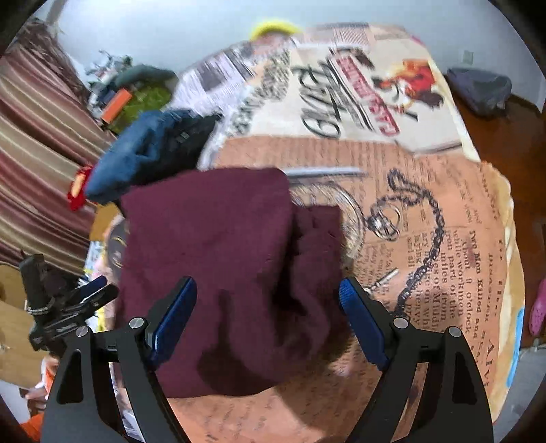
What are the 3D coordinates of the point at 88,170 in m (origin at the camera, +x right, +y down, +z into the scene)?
(-1.057, -0.329, 0.898)

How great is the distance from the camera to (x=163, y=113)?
0.328 m

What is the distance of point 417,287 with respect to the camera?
13.8 centimetres

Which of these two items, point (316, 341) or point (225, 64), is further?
point (225, 64)

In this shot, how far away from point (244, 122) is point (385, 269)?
298 millimetres

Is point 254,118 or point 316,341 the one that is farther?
point 254,118

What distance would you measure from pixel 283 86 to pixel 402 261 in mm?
417

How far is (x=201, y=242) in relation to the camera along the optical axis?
19.0 centimetres

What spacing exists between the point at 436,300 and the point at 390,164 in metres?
0.186

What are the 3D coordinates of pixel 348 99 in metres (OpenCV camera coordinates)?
(0.155, -0.237, 0.323)

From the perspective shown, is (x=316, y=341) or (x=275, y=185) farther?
(x=275, y=185)

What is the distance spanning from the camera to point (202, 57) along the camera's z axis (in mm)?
1090

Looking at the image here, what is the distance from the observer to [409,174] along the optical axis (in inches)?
8.77

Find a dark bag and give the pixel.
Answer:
(478, 89)

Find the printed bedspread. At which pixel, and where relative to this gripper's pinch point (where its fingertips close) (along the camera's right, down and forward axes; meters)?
(444, 239), offset (0.162, -0.024, 0.012)

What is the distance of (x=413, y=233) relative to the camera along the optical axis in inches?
6.65

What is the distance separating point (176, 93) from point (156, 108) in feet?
3.583

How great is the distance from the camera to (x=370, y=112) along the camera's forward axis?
11.59 inches

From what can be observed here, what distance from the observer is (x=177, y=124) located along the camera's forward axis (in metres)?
0.324

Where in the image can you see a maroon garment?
(218, 252)
